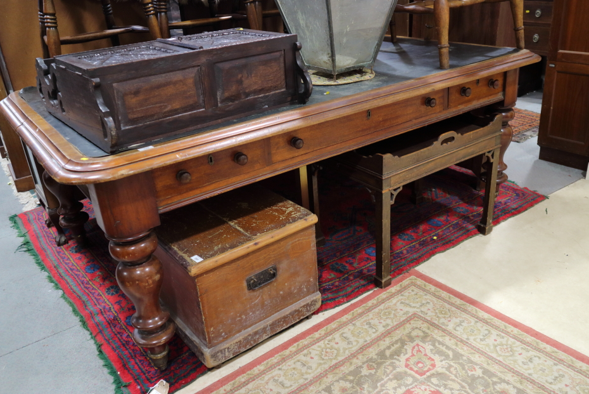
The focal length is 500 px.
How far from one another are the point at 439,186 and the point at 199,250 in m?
1.69

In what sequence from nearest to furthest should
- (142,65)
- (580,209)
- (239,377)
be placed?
(142,65), (239,377), (580,209)

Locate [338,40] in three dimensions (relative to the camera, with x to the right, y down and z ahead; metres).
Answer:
(0.16, -0.56, 1.82)

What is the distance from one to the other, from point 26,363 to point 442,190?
2119 mm

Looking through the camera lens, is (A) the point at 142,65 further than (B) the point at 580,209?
No

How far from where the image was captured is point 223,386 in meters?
1.60

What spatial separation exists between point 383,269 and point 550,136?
1695 mm

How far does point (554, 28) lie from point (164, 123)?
2.43 meters

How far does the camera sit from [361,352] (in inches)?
66.8

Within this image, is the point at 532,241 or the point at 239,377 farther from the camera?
the point at 532,241

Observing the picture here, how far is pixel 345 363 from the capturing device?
1658 millimetres

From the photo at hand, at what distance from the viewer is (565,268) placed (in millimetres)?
2074

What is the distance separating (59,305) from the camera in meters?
2.07

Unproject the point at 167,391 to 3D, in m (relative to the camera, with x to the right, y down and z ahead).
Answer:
(-0.40, 0.61, 1.58)

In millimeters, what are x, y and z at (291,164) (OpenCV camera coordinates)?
(-9, -105, 1640)

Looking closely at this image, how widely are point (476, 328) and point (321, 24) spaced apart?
47.5 inches

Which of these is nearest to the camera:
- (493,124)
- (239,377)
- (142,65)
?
(142,65)

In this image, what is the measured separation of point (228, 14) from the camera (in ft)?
8.07

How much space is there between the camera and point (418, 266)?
214 cm

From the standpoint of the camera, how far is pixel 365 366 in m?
1.64

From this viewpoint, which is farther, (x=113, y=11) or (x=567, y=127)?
(x=567, y=127)

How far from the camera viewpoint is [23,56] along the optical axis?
2169mm

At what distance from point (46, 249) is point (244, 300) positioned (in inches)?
54.6
